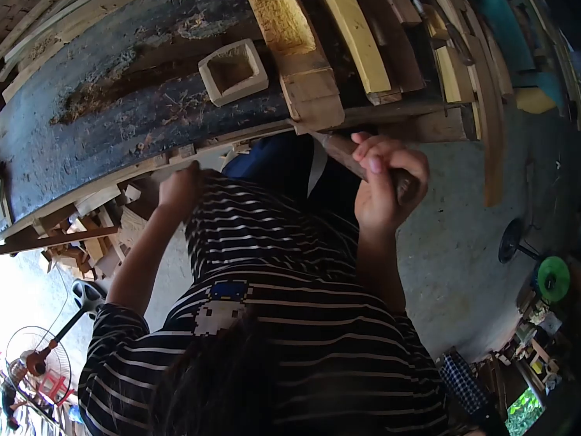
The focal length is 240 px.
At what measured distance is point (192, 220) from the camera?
0.448 metres

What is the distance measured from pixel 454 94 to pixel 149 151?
2.120 ft

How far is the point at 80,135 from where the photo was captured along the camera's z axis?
0.349m

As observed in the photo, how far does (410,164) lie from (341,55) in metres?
0.317

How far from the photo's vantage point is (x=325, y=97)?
0.360 metres

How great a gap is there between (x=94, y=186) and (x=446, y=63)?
894mm

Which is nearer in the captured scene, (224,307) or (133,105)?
(224,307)

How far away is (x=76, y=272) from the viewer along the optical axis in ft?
3.251

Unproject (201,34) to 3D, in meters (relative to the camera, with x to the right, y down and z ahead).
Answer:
(-0.164, -0.367, 0.346)

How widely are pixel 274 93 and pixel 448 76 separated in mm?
388

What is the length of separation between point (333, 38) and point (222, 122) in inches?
10.80

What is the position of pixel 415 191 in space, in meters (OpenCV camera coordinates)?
(0.121, -0.025, 0.206)

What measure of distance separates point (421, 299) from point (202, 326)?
5.790 ft

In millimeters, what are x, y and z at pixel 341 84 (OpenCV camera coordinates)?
(103, -252, 398)

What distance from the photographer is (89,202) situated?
0.911 metres

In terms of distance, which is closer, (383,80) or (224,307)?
(224,307)

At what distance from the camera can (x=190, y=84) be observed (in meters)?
0.361

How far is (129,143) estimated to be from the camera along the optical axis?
37.6cm

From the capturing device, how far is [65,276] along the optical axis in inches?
44.40

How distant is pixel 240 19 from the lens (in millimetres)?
340
